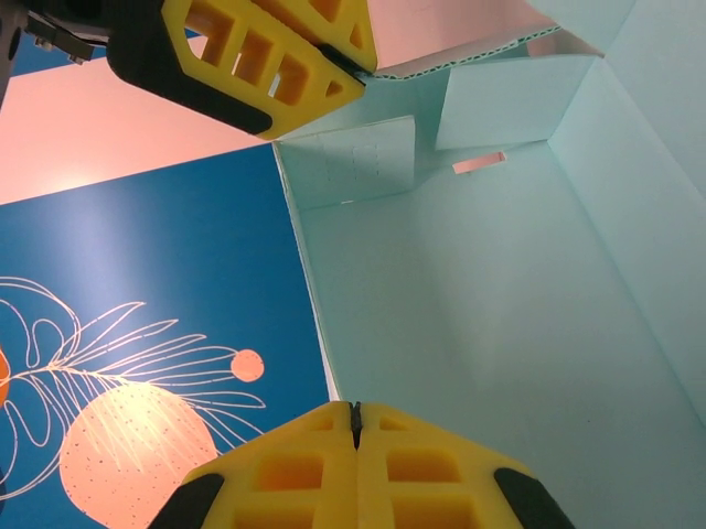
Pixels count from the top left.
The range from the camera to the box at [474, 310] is 14.5 centimetres.
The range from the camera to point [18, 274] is 45.5 centimetres.
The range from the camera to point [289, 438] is 7.4 centimetres.
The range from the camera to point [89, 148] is 45.1 centimetres.
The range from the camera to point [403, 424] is 7.9 centimetres.
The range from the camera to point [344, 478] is 6.2 centimetres.
